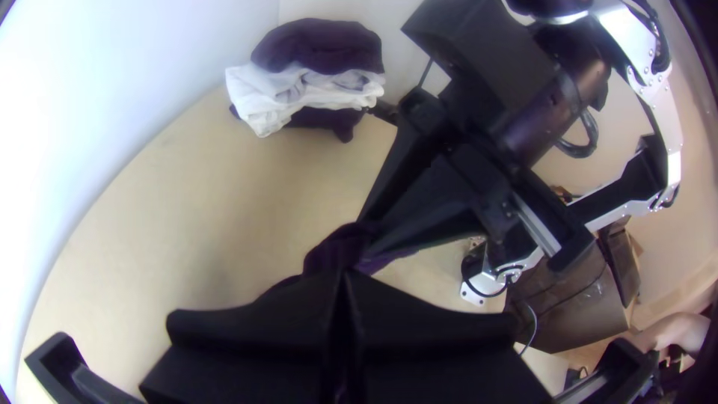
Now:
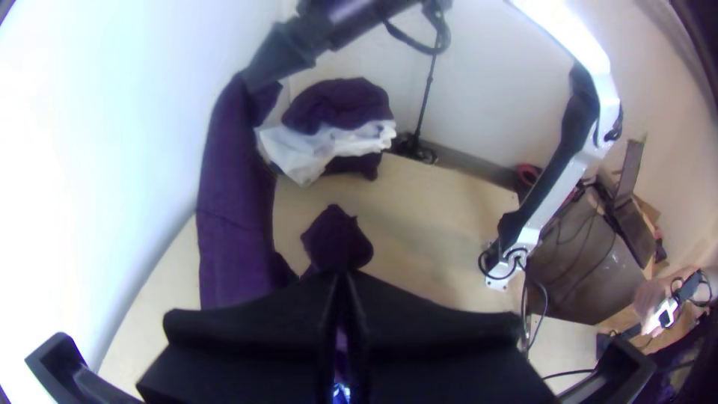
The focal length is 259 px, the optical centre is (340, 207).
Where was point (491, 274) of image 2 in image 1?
[472, 284]
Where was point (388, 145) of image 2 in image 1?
[372, 104]
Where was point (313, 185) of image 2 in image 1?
[272, 135]
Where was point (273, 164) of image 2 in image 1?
[232, 107]
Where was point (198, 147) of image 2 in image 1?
[157, 81]
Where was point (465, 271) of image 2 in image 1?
[440, 273]
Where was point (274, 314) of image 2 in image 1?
on the gripper
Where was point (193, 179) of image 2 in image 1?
[146, 117]
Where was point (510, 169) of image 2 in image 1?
hidden
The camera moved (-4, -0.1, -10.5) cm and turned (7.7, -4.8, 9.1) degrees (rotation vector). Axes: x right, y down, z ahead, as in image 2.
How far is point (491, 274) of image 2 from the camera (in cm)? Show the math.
Match in image 1: (472, 284)
Lens distortion: too large to triangulate
Depth by eye ≈ 44.0 cm
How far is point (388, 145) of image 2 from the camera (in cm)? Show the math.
Match in image 1: (372, 104)
Lens distortion: small
Corrected for the turn = (372, 104) rotated by (-7.7, 4.8, -9.1) degrees = (379, 136)
Disparity in x = 379 - 388 = -9 px, too small to triangulate
Depth by eye ≈ 61.2 cm
